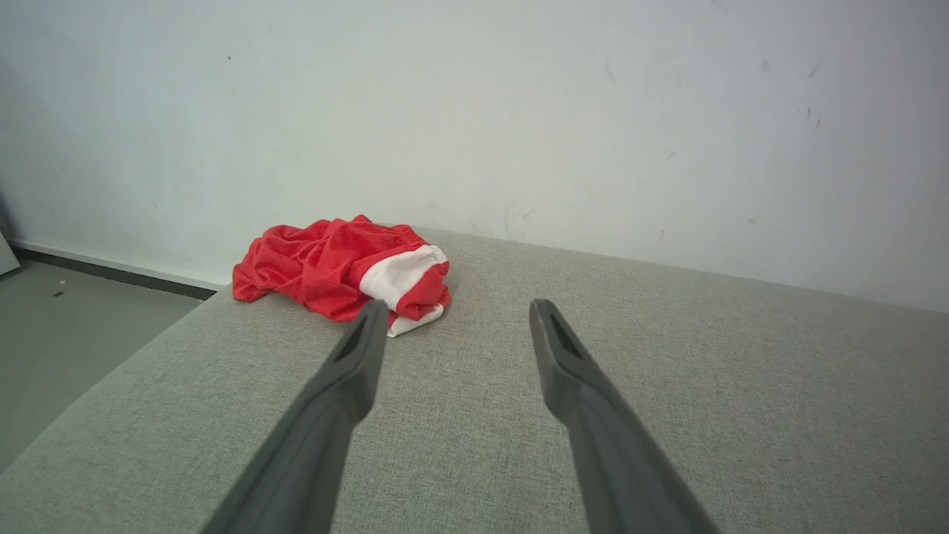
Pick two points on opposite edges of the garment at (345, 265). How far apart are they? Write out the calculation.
Real size ~ 9.8 cm
Edge pixels: (333, 319), (358, 215)
Apparent size = sqrt((358 - 333)**2 + (319 - 215)**2) = 107 px
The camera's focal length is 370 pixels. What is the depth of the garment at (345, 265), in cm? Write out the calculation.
Distance from the camera = focal length * real size / apparent size = 370 * 9.8 / 107 = 33.9 cm
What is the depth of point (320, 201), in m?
0.752
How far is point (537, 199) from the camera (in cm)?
63.9
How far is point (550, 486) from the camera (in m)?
0.218
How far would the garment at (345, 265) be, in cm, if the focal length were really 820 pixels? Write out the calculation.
Distance from the camera = focal length * real size / apparent size = 820 * 9.8 / 107 = 75.1 cm
